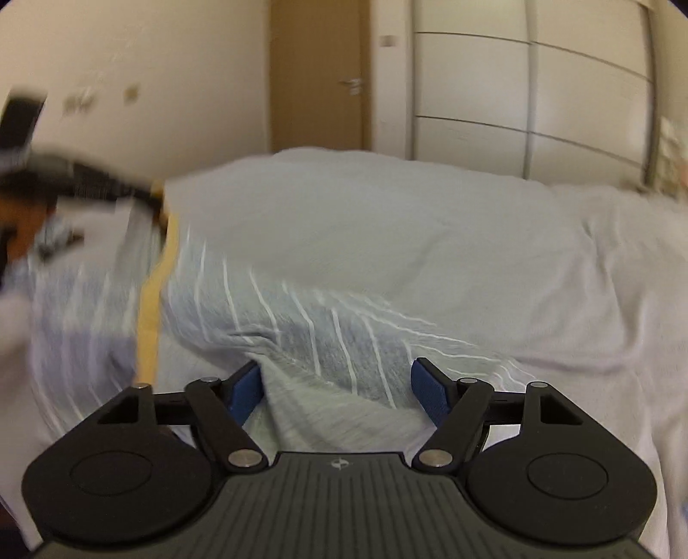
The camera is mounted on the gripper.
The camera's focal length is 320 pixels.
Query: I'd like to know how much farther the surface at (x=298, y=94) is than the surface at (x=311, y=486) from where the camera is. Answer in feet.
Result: Looks like 7.0 ft.
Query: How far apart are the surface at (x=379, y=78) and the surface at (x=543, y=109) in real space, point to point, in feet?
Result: Close to 3.7 ft.
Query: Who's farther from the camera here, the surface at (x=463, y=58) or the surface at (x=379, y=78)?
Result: That's the surface at (x=379, y=78).
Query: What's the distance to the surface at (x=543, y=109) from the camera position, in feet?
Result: It's roughly 4.6 ft from the lens.
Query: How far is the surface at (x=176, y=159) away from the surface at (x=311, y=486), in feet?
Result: They're about 6.7 ft apart.
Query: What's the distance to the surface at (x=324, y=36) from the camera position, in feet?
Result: Approximately 6.1 ft.
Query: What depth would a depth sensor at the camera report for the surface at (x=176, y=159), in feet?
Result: Approximately 5.4 ft.
